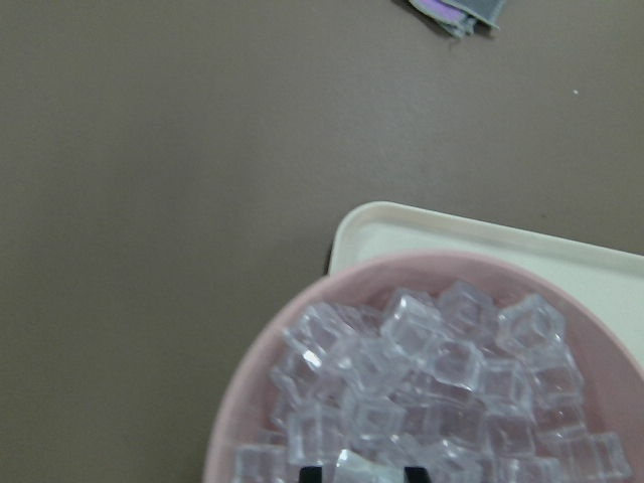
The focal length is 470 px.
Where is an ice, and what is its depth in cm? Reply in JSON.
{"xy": [530, 324], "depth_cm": 22.6}
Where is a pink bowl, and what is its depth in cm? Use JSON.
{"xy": [614, 374], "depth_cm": 22.2}
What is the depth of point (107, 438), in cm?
27.0
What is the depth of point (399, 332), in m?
0.227
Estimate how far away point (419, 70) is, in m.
0.381
